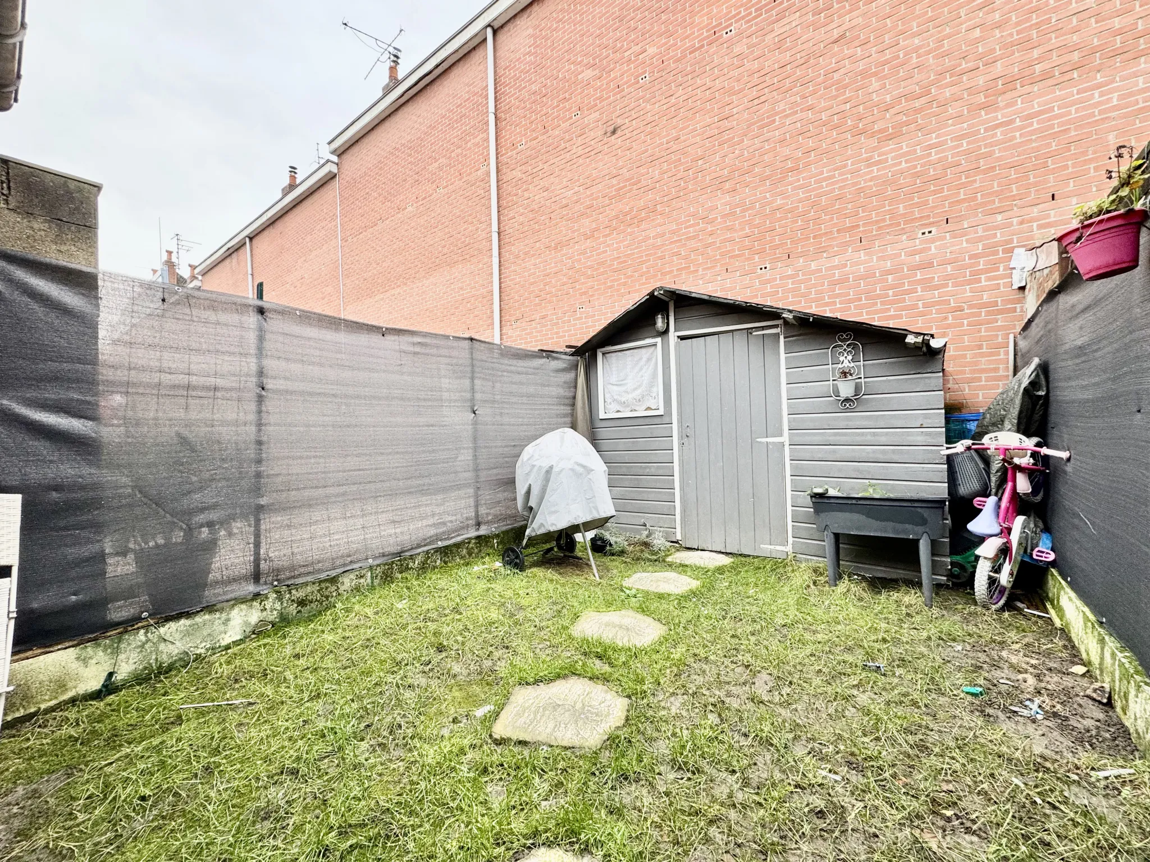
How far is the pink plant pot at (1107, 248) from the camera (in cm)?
181.7
